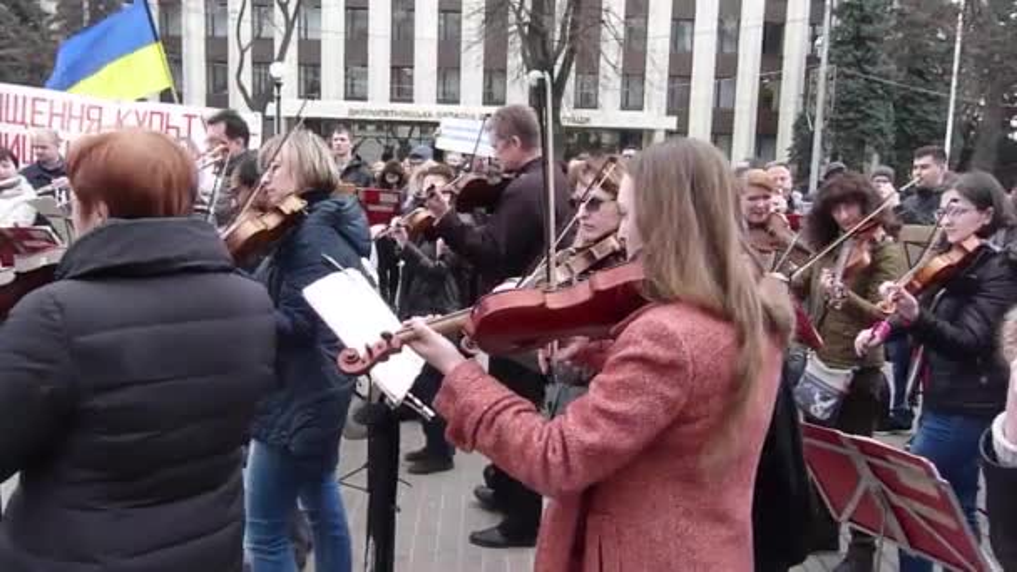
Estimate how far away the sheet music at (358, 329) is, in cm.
218.2
